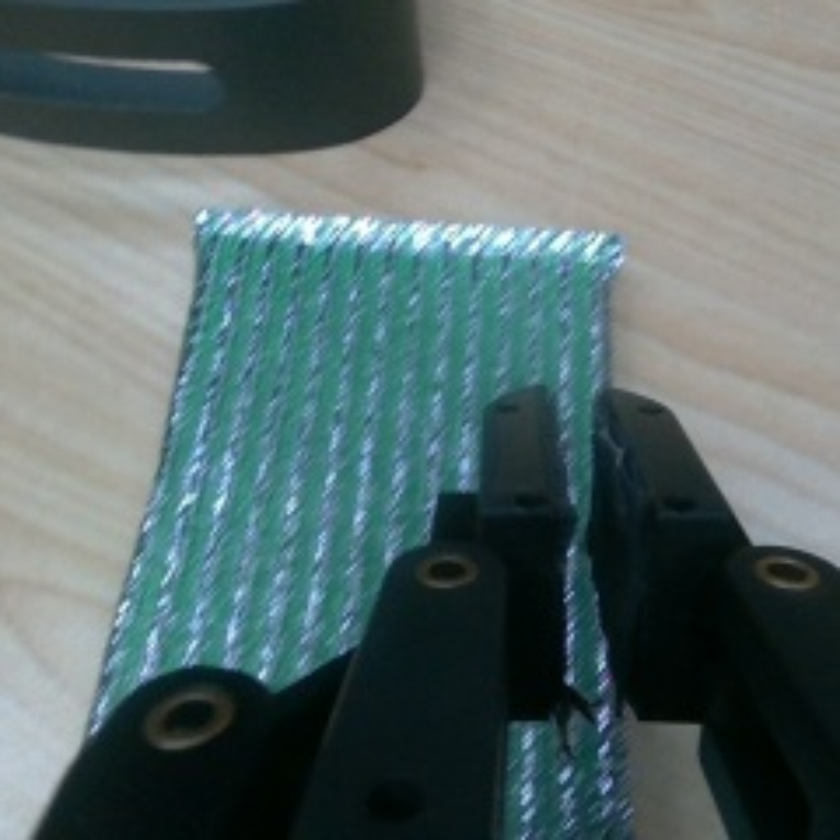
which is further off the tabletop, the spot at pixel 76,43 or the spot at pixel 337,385 The one that's higher is the spot at pixel 76,43.
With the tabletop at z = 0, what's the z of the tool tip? To bring its tips level with the tabletop, the hand must descend 4.1cm.
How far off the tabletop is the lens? The lens's height over the tabletop is 14.6cm.
